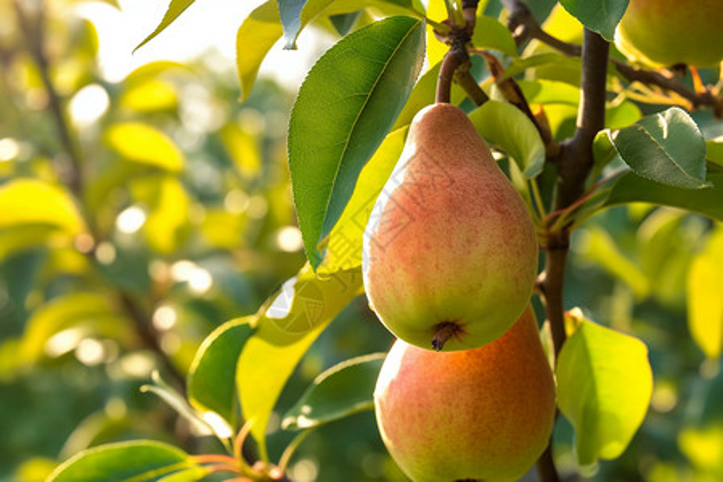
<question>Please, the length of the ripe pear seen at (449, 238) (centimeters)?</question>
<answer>Best guess, 9.0 cm.</answer>
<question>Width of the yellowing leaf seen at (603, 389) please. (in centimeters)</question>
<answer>Approximately 4.3 cm.</answer>
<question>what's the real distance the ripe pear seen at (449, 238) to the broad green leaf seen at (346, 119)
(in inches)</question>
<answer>I get 3.2 in.</answer>
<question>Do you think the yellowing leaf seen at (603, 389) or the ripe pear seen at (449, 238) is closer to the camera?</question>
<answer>That would be the ripe pear.</answer>
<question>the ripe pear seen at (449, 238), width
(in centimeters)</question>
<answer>I'd put it at 6.2 cm.</answer>
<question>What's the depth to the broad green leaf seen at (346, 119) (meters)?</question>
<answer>Approximately 0.541 m.</answer>
